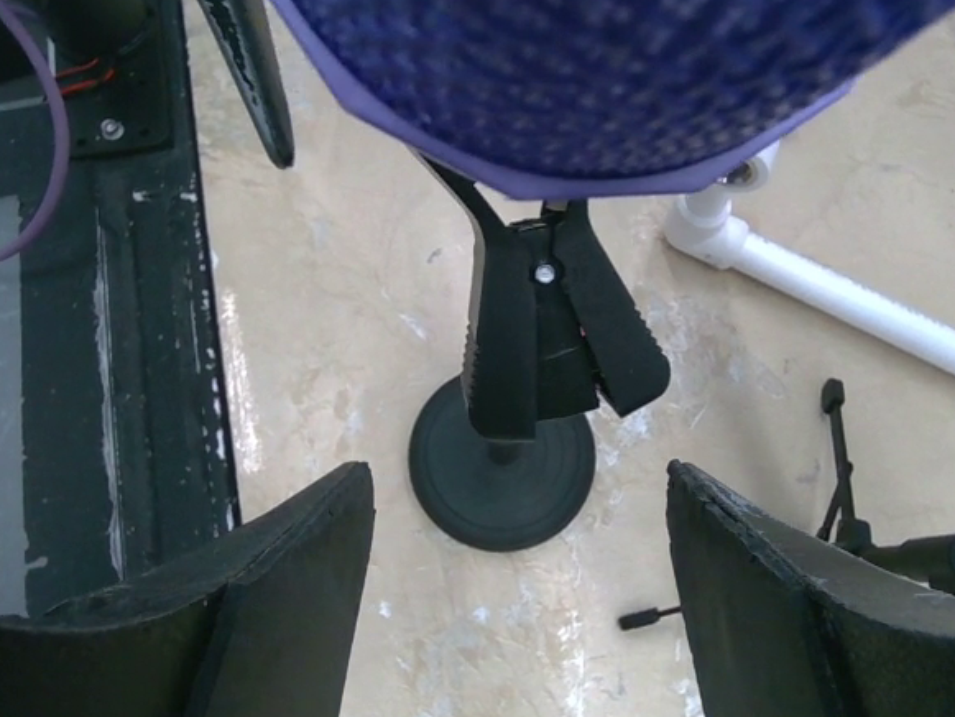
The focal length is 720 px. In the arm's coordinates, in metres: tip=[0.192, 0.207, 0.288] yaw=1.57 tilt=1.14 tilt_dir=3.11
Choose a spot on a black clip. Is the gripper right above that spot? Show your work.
Black clip: pixel (561, 344)
Spot straight below the gripper: (495, 554)
Gap right in the picture ≈ 0.007 m
Gap up in the picture ≈ 0.021 m
Picture right, in the arm's axes = (cos(yaw), sin(yaw)) = (cos(1.57), sin(1.57)) = (0.001, 1.000)
Picture up, in the arm's axes = (-sin(yaw), cos(yaw)) = (-1.000, 0.001)
Move = gap right × picture right + gap up × picture up = 0.007 × (0.001, 1.000) + 0.021 × (-1.000, 0.001) = (-0.021, 0.007) m
New position = tip + move = (0.192, 0.207) + (-0.021, 0.007) = (0.171, 0.214) m
Length of the move = √((-0.021)² + 0.007²) = 0.022 m
Lined up (within 0.02 m)? 0.022 ≥ 0.02, so no
